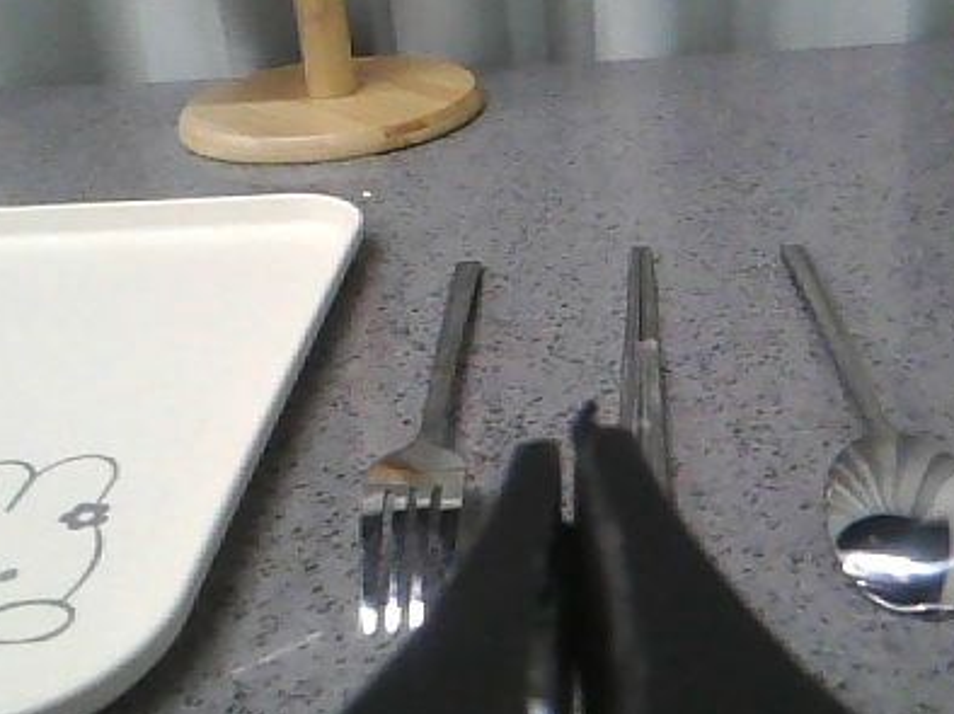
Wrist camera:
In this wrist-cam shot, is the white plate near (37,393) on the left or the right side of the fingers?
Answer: Left.
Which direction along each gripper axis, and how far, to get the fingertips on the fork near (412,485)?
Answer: 1.4 inches to the left / 3.4 inches down / 5.3 inches forward.
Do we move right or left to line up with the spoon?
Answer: Right.
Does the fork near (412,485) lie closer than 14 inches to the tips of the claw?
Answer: Yes.
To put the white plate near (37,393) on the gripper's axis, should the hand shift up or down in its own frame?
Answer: Down.
